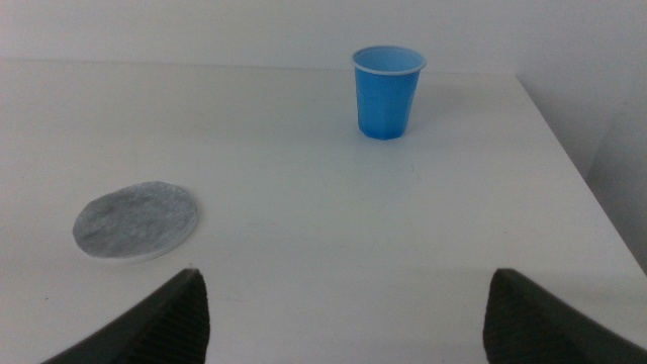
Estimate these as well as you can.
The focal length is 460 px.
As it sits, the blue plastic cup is seventy-eight millimetres tall.
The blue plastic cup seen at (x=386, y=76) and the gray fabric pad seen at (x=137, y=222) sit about two hundred forty-five millimetres from each other.
